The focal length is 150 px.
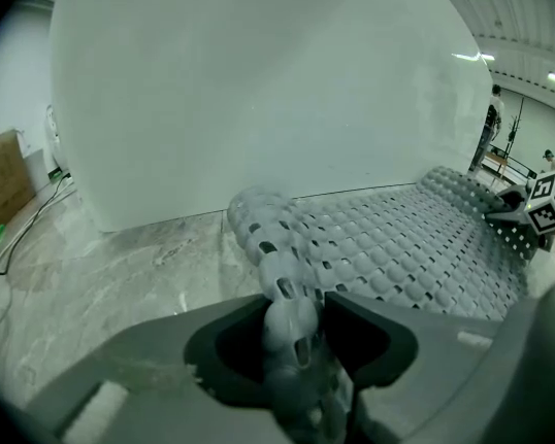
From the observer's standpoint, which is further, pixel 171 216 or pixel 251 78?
pixel 171 216

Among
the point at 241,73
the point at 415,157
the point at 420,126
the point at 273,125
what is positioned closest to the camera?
the point at 241,73

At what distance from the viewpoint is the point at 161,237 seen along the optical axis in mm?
189

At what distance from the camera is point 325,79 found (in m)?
0.157

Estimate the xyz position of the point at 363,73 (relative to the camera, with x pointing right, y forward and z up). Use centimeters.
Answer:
(12.6, 15.6, 22.7)

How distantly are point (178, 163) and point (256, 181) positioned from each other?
0.110m

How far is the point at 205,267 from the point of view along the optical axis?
0.502 feet

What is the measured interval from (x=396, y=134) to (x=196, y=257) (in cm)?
40.3

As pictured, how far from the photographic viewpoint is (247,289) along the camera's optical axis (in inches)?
5.32

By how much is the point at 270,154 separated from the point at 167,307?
214 mm

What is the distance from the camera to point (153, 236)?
0.191 m

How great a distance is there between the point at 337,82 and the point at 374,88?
0.078 m

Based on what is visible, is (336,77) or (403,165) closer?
(336,77)

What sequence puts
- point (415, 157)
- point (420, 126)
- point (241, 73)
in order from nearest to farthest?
point (241, 73) < point (420, 126) < point (415, 157)

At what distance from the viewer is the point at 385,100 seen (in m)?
0.188

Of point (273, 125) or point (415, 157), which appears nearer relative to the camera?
point (273, 125)

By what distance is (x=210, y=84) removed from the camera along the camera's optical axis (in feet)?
0.447

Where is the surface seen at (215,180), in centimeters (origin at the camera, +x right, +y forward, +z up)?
(-8.9, 21.0, 5.7)

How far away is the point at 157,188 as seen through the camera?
19.0 centimetres

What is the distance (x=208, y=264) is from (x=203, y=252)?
19mm

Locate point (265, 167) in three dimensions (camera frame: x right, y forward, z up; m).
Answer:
(-0.018, 0.219, 0.079)

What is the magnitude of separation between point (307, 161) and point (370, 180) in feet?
0.543

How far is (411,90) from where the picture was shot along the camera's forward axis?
0.584ft
